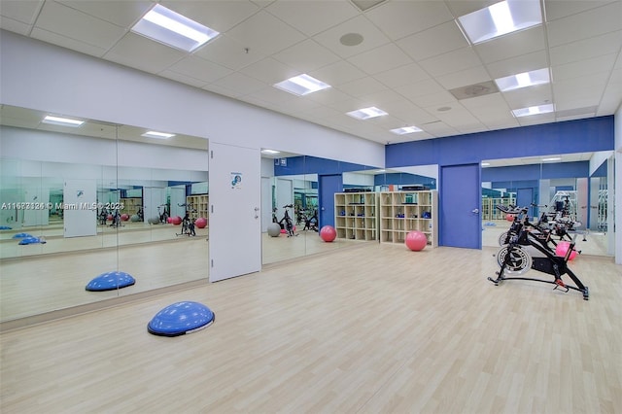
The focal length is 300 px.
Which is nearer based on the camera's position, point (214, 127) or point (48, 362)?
point (48, 362)

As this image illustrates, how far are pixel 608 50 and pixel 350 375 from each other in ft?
15.8

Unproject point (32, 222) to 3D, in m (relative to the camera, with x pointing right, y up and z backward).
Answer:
(-3.66, -0.20, -3.98)

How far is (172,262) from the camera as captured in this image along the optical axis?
5.61 meters

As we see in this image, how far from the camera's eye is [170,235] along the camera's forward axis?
5.49 metres

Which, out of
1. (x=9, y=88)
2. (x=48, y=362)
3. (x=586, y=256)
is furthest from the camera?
(x=586, y=256)

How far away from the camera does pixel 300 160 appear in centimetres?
693

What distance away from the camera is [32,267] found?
4703 mm

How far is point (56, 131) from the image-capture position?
12.9 feet

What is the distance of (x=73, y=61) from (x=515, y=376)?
18.0 feet

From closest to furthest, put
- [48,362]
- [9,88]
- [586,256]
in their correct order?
[48,362], [9,88], [586,256]

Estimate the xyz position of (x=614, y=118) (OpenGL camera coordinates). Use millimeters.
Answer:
(6432, 1883, -6414)

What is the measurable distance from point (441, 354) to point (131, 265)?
464 cm

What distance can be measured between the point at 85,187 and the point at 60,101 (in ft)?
4.18

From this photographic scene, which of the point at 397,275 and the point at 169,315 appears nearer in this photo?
the point at 169,315

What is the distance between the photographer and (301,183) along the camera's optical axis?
7207 mm

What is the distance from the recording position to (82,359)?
2.64 meters

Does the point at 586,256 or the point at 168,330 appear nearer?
the point at 168,330

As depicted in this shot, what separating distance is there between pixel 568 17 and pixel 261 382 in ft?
14.7

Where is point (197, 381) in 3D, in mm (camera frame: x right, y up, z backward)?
(-856, -1318, -2289)

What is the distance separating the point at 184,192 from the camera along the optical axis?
5188mm

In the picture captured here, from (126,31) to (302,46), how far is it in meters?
1.92

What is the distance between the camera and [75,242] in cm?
454
